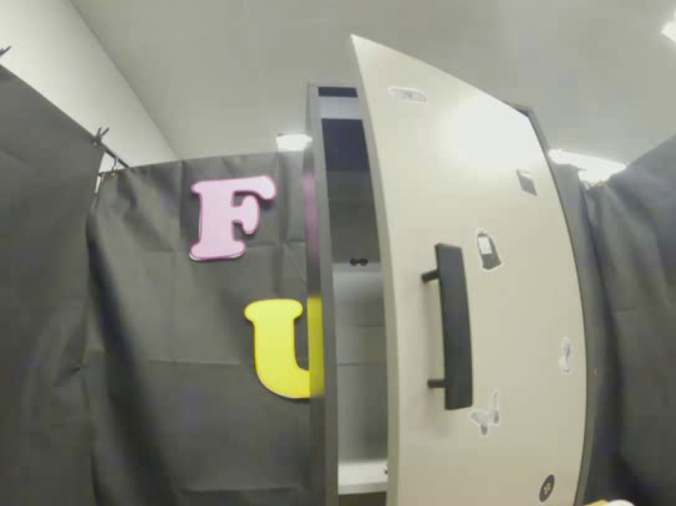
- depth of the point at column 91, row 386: 96.7cm.
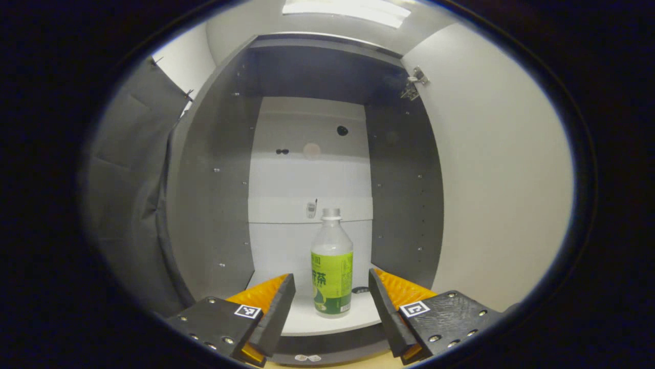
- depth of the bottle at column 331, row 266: 20.3cm.
